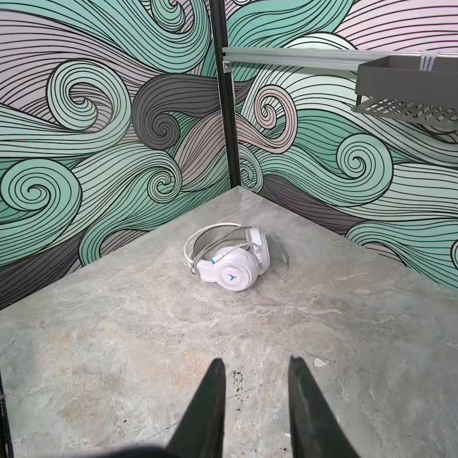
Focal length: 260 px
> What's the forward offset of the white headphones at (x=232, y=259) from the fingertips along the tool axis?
Around 14.7 in to go.
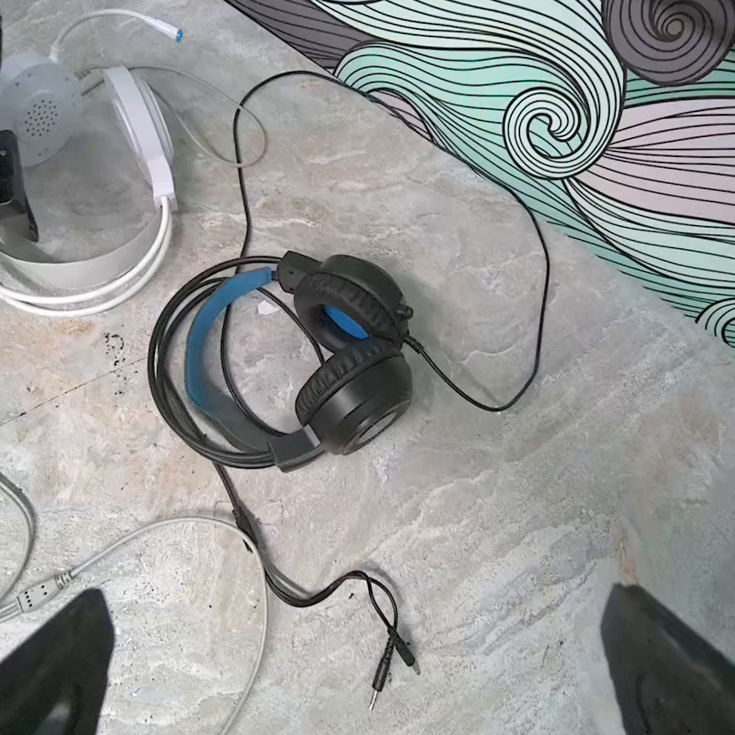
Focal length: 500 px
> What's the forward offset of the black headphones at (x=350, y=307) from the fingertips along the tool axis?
Around 12.3 in to go.
